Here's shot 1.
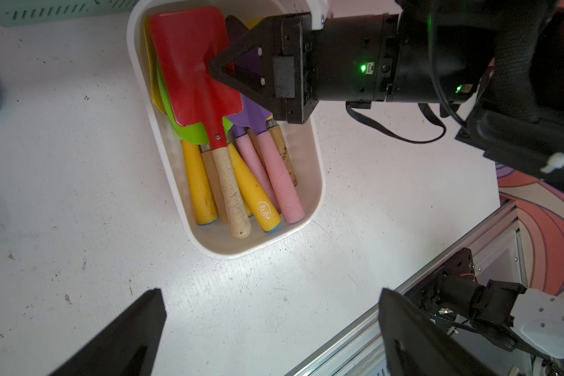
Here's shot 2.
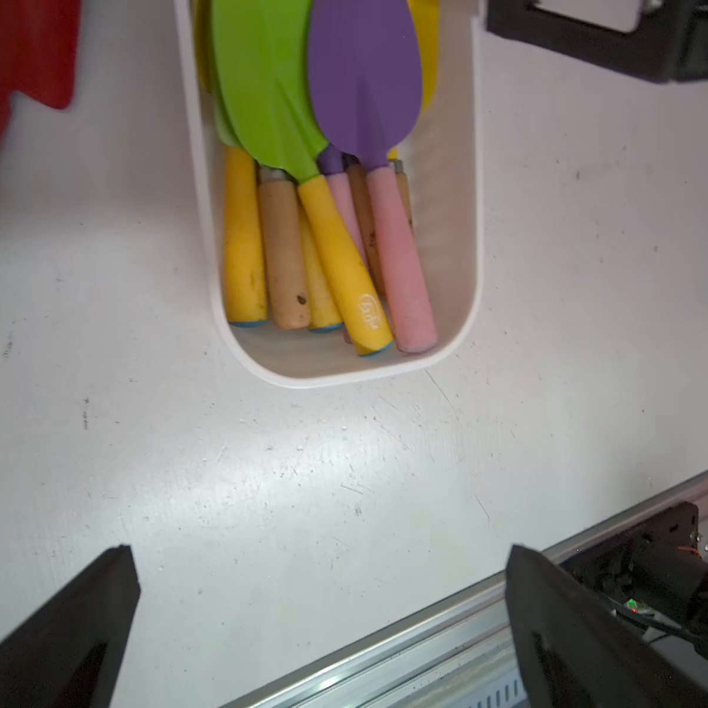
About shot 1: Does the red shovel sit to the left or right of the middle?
left
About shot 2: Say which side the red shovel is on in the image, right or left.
left
